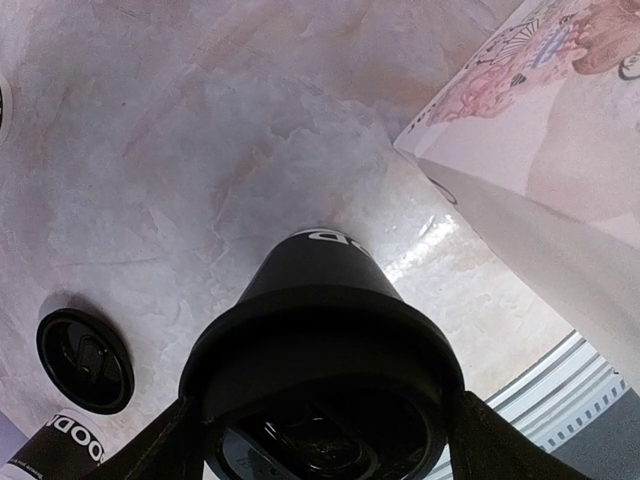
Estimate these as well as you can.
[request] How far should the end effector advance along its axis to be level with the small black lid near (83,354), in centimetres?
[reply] 10.1
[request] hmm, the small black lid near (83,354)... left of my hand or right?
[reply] left
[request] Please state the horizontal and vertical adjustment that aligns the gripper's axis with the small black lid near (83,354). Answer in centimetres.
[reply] left 18.8; down 9.2
